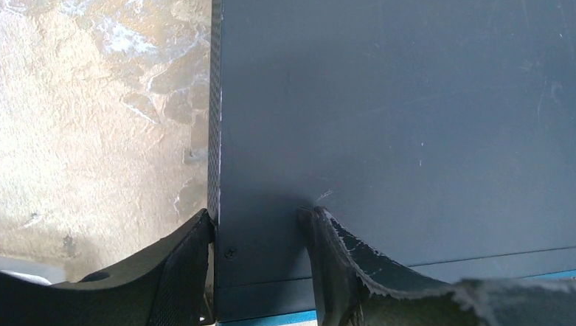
In terms of depth, which comes first from the camera: pixel (153, 250) or pixel (258, 161)?
Answer: pixel (153, 250)
distance camera pixel (307, 288)
[mm]
Answer: 145
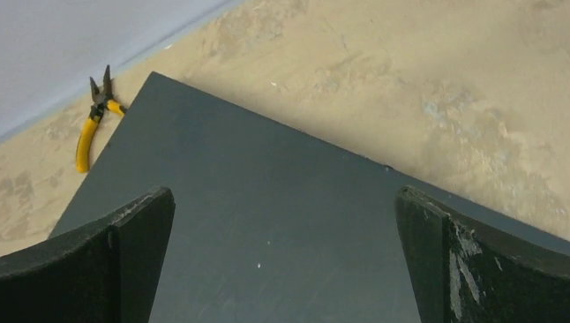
In terms of depth, which comes first from the camera: pixel (393, 319) or pixel (56, 248)?
Answer: pixel (56, 248)
distance camera pixel (325, 26)
[mm]
Answer: 434
